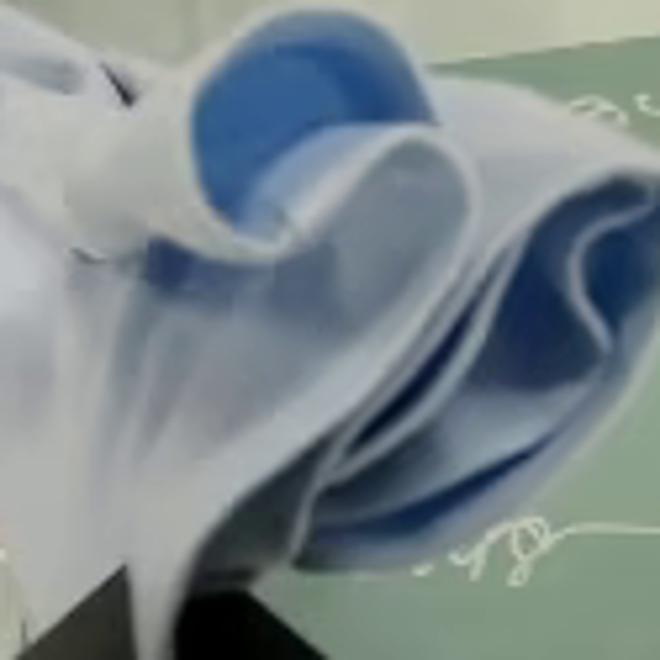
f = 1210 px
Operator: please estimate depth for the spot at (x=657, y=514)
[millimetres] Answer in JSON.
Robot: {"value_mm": 354}
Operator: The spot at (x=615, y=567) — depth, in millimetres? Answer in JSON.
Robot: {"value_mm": 357}
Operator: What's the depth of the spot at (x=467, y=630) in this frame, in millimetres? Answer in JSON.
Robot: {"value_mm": 371}
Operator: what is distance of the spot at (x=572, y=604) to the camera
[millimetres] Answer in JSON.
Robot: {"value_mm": 361}
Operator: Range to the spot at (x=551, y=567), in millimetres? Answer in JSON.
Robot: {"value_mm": 363}
